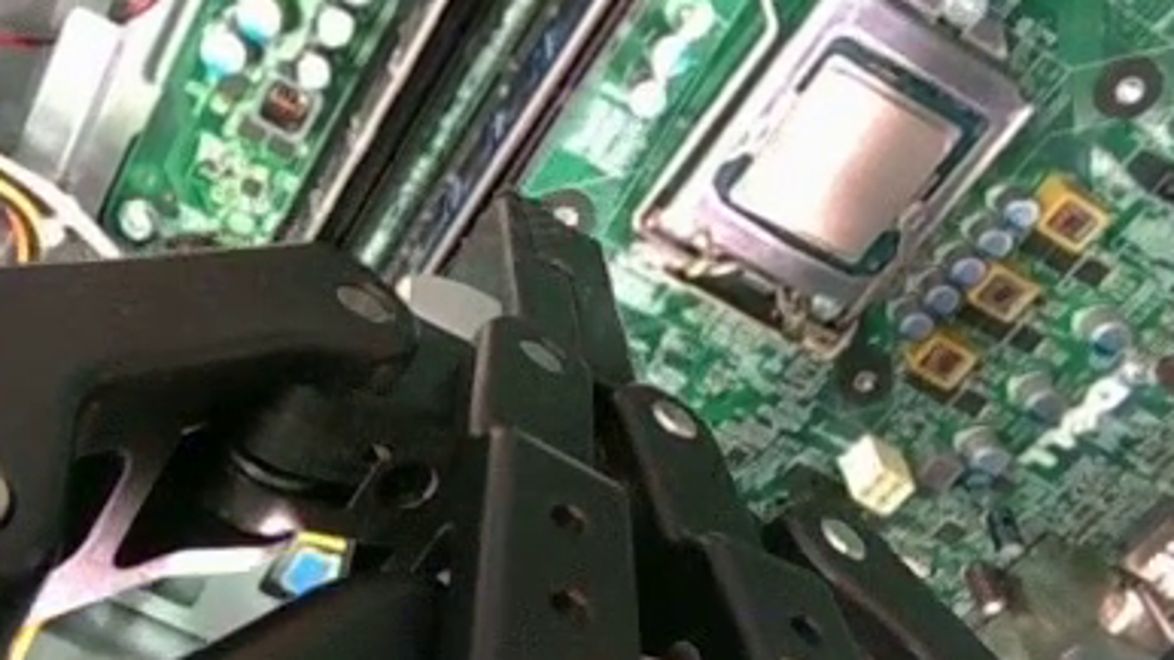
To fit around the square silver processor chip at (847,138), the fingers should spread 6.4 centimeters.
